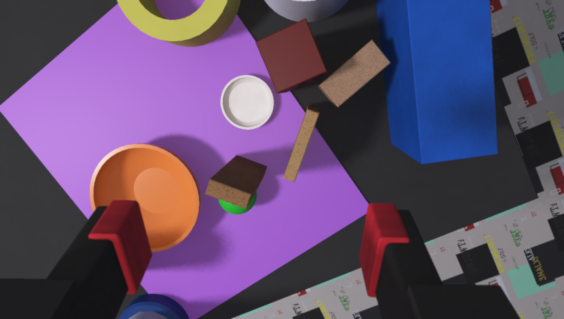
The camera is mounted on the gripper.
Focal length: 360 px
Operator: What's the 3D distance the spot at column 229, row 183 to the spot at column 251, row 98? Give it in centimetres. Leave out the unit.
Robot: 12.4
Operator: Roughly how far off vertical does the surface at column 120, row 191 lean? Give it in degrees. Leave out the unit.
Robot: 58
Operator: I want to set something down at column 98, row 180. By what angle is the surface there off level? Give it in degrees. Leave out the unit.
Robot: 80
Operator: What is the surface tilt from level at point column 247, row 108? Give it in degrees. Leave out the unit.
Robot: 0
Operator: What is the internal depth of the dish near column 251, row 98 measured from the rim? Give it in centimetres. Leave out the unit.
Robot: 0.7
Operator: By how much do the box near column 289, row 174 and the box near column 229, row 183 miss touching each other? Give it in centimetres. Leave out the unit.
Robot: 2.6
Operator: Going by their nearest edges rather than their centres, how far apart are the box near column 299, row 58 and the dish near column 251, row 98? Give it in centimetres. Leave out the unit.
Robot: 1.4
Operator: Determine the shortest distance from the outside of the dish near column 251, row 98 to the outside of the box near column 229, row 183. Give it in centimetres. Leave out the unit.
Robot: 3.2
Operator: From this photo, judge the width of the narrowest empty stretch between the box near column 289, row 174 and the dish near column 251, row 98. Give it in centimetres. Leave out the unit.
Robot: 3.4
